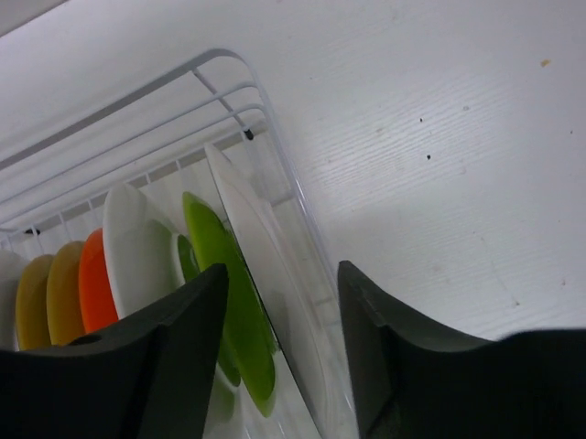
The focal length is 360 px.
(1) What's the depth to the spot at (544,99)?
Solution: It's 26.9 cm away.
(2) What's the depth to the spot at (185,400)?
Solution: It's 9.0 cm away.
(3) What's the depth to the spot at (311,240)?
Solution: It's 30.2 cm away.
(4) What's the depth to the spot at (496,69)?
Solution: It's 27.3 cm away.
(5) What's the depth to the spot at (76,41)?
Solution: It's 31.9 cm away.
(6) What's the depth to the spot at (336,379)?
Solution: It's 30.5 cm away.
